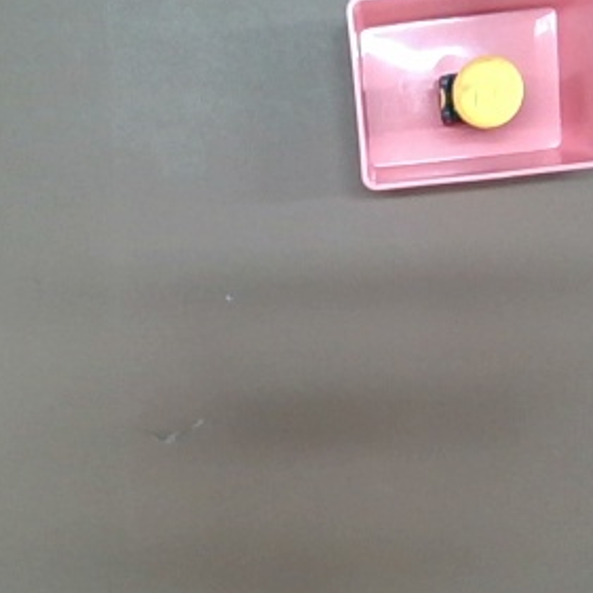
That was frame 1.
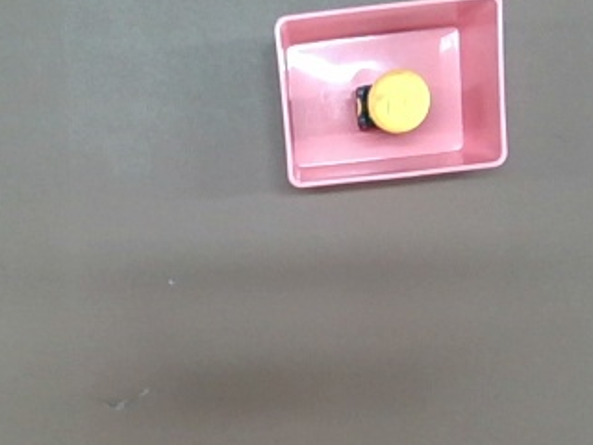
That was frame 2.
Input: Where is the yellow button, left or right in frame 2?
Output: right
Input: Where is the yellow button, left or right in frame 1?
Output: right
